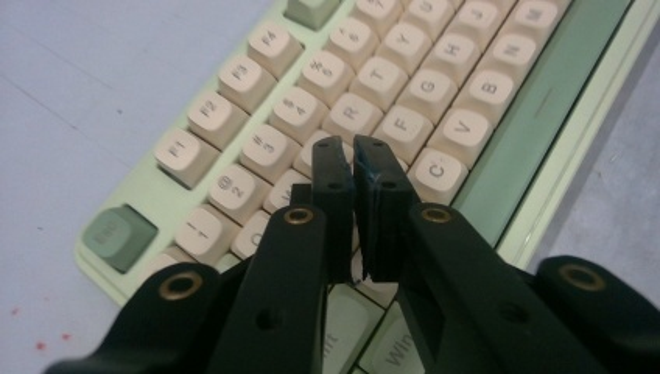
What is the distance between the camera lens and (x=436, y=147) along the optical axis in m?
0.12

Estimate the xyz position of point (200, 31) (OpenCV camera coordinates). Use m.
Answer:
(-0.078, -0.093, 0.200)

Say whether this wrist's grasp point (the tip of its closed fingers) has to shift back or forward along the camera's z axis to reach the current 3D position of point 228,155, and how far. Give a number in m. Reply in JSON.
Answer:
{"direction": "forward", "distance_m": 0.023}

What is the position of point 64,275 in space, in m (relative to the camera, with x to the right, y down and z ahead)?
(-0.125, 0.041, 0.158)

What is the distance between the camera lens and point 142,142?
7.02 inches

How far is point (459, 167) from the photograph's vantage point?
0.11m

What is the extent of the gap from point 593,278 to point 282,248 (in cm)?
5.9

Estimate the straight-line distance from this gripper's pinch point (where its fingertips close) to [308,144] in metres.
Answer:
0.02

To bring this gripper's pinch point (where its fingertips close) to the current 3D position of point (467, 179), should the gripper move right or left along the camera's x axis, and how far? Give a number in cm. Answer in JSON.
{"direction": "right", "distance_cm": 4.3}

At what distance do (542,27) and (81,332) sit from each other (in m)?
0.23

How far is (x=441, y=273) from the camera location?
0.06 m

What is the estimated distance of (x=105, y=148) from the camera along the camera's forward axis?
18.1 centimetres

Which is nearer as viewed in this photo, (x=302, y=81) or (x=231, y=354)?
(x=231, y=354)

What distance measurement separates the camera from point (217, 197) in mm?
118

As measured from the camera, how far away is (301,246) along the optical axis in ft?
0.22

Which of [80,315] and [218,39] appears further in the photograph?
[218,39]

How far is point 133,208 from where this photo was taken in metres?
0.13

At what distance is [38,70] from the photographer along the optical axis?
213 mm

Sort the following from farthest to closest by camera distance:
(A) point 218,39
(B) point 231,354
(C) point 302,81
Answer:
(A) point 218,39, (C) point 302,81, (B) point 231,354

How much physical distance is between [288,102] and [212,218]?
0.05 meters

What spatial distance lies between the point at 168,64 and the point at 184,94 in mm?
26

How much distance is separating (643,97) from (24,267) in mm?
291

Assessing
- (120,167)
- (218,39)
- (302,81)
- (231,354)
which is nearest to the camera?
(231,354)

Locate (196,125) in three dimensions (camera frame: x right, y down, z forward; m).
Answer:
(-0.050, -0.023, 0.127)

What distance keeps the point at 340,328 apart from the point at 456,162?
0.07 meters

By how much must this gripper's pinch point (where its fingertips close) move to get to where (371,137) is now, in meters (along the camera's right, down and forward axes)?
(0.009, -0.012, 0.007)

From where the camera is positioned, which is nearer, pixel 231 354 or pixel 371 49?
pixel 231 354
